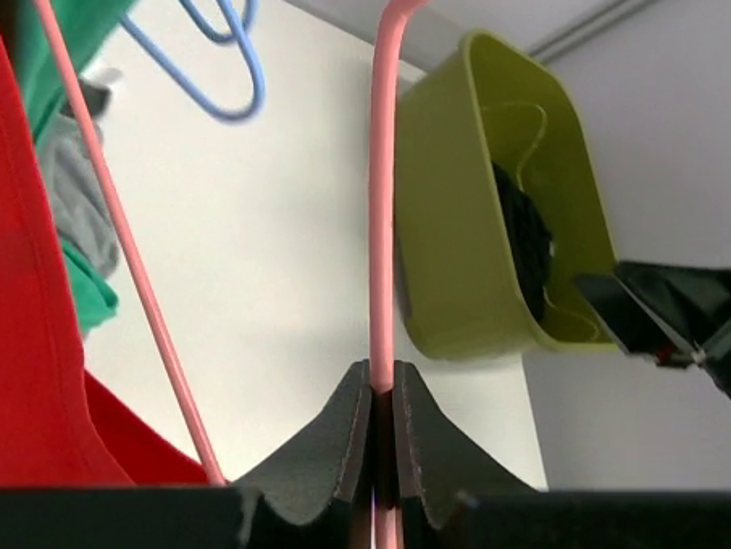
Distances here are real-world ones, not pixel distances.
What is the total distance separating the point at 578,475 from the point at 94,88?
773mm

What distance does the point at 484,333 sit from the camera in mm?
660

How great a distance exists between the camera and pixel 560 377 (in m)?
0.922

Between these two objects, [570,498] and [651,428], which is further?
[651,428]

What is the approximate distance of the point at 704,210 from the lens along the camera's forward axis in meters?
0.810

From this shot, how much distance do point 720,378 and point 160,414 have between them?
1.399 feet

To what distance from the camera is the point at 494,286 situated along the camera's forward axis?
0.633 m

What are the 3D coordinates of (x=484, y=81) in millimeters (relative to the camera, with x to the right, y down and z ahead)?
(157, -252, 835)

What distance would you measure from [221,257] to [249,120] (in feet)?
0.531

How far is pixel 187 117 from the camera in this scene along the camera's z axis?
610 millimetres

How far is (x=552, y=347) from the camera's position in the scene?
634mm

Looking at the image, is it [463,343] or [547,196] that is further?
[547,196]

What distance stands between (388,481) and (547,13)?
0.944 meters

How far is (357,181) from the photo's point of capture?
2.493 ft

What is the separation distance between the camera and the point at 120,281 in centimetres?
51.0

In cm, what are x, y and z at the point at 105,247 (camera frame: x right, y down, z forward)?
(-19.4, -2.0, 48.2)

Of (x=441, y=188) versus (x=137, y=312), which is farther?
(x=441, y=188)
